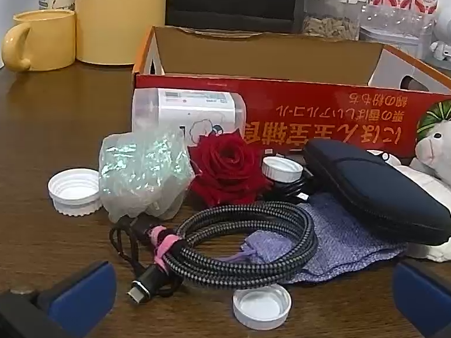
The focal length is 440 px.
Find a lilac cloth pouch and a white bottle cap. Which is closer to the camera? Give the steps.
Lilac cloth pouch: pixel (340, 242), depth ≈ 25.3 cm
White bottle cap: pixel (262, 306), depth ≈ 21.6 cm
Comparison: 21.6 < 25.3
Closer: white bottle cap
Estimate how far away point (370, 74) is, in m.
0.606
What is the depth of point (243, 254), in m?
0.247
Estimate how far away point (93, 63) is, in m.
0.595
